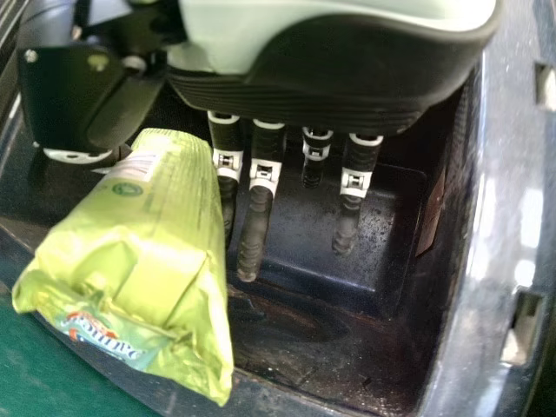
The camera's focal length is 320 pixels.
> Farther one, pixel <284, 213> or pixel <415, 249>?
Pixel <284, 213>
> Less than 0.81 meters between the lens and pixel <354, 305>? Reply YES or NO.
YES
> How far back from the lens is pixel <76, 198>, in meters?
About 0.272 meters
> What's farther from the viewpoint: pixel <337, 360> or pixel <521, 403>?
Pixel <337, 360>
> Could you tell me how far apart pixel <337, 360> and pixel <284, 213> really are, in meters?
About 0.279 meters
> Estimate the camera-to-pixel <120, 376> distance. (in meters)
About 0.111 meters
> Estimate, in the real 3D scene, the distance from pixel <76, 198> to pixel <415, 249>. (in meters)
About 0.336 meters
